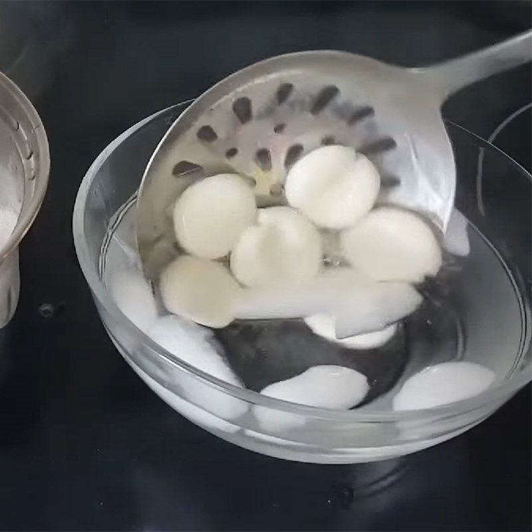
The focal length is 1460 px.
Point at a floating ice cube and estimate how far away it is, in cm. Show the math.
Location: (334, 301)
Opposite edges: (237, 301), (421, 300)
Span in the image = sqrt((421 - 237)^2 + (301 - 300)^2) = 184 px
Real span ≈ 6.5 cm
Depth = focal length * real span / span in the image = 1460 * 6.5 / 184 = 51.6 cm
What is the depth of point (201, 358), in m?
0.476
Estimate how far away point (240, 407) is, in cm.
42.6
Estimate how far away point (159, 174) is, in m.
0.491
